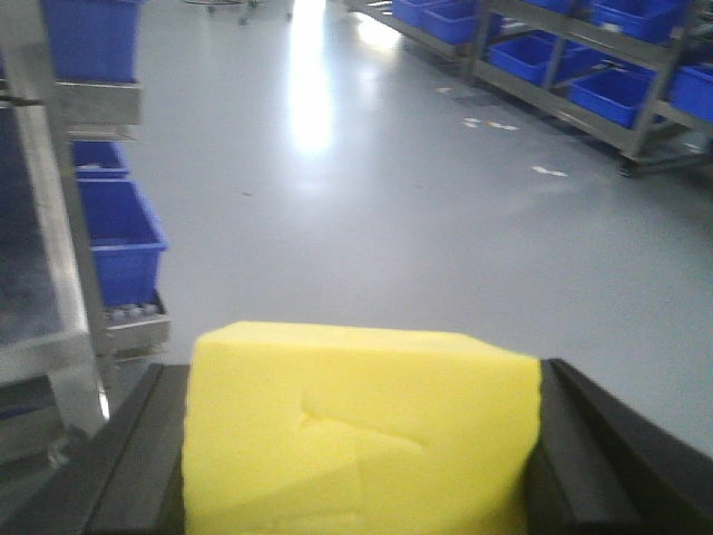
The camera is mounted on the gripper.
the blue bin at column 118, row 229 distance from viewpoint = 161.4 centimeters
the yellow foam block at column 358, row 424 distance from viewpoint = 8.3 centimeters
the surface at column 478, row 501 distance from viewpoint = 8.5 centimeters
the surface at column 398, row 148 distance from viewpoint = 268.6 centimeters
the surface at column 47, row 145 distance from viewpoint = 78.2 centimeters
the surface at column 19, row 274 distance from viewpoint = 52.0 centimeters
